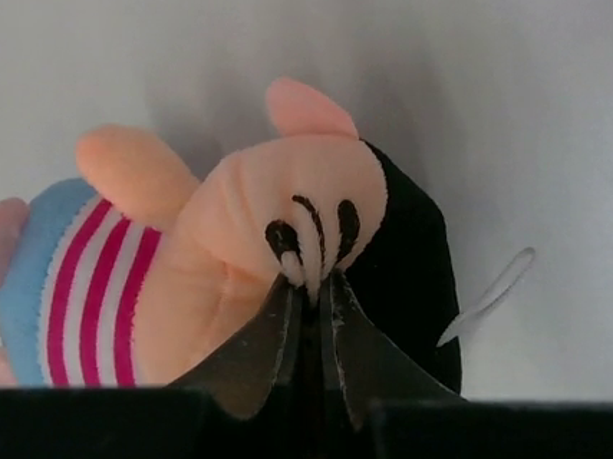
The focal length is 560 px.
Query: please estimate depth for the peach-faced toy at <216, 244>
Result: 14.6 cm.
Query: Depth estimate for the spot at <108, 353>, please.
Result: 16.7 cm.
Query: How far does the camera sit from the spot at <351, 300>?
Result: 11.8 cm.
Query: Which is the closer of the two, the spot at <424, 85> or the spot at <313, 286>?
Result: The spot at <313, 286>.
Query: Could you figure out which of the spot at <461, 330> and the spot at <203, 284> is farther away?
Result: The spot at <461, 330>.
Query: Give the 3D distance separating the spot at <313, 286> and the peach-faced toy at <216, 244>.
Result: 3.2 cm.
Query: Work out how far the spot at <351, 42> is from the camera's viewpoint.
Result: 20.4 cm.
